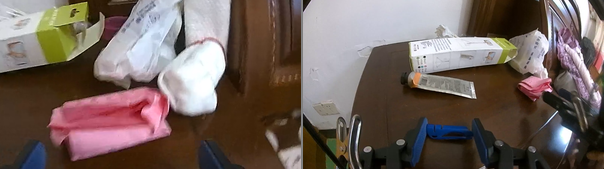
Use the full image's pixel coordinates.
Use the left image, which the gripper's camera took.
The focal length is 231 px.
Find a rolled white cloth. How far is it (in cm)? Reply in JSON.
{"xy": [194, 80], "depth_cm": 16.8}
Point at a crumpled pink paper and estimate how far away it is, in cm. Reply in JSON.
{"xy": [112, 128], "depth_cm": 13.2}
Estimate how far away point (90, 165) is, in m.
0.150
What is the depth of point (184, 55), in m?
0.187
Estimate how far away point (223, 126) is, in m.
0.172
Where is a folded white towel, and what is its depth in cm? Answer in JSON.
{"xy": [209, 16], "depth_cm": 21.2}
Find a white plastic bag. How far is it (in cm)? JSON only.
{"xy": [153, 27], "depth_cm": 16.5}
